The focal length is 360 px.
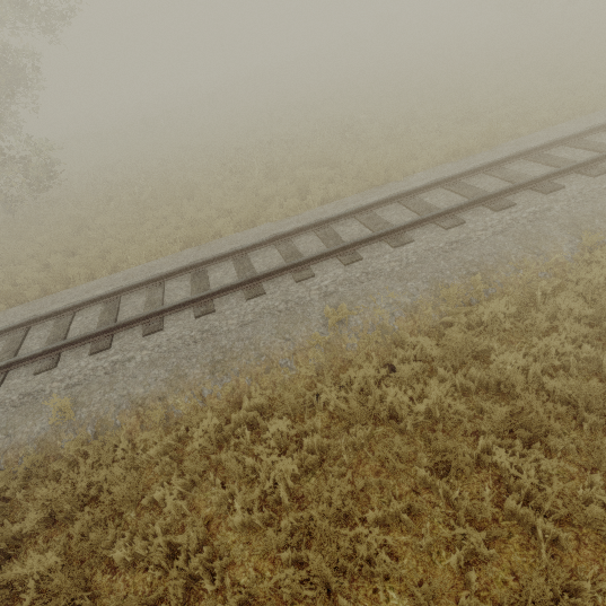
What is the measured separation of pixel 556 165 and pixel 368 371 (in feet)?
25.4

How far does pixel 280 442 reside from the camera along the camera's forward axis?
526 cm

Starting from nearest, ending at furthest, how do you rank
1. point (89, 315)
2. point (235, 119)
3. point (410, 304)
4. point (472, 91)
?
1. point (410, 304)
2. point (89, 315)
3. point (472, 91)
4. point (235, 119)

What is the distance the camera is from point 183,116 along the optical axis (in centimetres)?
3475

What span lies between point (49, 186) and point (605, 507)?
819 inches

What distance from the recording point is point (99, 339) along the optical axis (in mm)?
7181

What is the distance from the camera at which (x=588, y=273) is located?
6.54 m

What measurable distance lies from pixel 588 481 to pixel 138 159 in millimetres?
27173

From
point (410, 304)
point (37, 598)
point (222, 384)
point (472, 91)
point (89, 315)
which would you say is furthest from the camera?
point (472, 91)

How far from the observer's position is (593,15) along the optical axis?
92.8 ft

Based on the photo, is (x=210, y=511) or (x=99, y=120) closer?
(x=210, y=511)

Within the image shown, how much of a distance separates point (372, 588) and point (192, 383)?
389 cm

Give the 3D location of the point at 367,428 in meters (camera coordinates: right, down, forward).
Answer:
(0.90, 1.77, 5.04)

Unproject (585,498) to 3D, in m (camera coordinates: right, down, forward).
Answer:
(3.05, 2.12, 3.95)

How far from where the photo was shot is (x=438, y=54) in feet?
97.4

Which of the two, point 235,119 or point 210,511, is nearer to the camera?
point 210,511

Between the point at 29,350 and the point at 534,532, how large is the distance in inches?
362

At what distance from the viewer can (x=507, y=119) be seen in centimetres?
1395

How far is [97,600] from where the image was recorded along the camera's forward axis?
4108 millimetres

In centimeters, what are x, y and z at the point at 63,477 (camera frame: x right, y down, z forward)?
(-346, 253, 500)

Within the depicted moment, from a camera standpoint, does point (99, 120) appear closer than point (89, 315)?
No

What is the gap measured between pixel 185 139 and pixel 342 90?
11.7 meters
